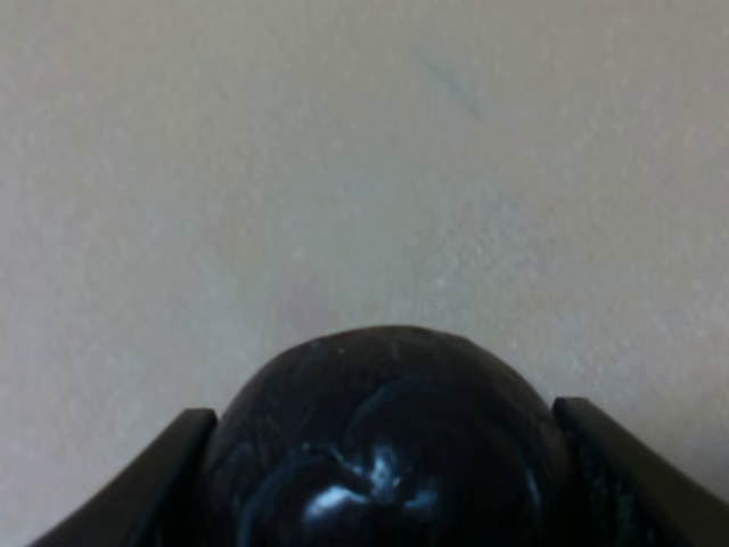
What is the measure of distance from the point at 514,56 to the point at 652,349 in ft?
0.196

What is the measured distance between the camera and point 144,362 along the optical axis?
5.16 inches

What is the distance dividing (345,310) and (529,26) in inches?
2.44

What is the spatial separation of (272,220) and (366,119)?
1.01 inches

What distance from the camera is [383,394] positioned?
0.085 metres

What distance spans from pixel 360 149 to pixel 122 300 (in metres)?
0.053

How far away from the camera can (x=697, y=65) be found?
4.96 inches

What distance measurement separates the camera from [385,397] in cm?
8.5

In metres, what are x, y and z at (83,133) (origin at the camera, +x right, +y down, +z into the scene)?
(-0.052, -0.027, 0.129)

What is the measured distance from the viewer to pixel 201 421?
103 millimetres

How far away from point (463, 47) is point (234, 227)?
2.12 inches

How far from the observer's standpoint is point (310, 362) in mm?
91

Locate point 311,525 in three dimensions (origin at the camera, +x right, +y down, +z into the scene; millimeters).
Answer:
(-6, 29, 80)

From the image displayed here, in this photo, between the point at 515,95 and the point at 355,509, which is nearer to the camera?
the point at 355,509

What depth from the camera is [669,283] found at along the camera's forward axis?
128 millimetres

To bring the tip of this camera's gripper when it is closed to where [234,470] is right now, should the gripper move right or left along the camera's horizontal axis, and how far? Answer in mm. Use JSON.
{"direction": "left", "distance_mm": 21}

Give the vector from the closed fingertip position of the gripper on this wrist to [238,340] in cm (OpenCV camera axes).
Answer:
(-2.8, -1.9, 1.1)

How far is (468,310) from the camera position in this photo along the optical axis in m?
0.129

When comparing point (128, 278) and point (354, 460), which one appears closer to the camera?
point (354, 460)

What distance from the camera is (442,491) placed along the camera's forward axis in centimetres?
8.0

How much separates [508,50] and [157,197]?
70mm

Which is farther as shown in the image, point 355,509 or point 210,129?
point 210,129

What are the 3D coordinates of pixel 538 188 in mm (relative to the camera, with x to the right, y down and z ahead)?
(33, -17, 128)

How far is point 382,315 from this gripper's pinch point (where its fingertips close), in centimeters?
2.6
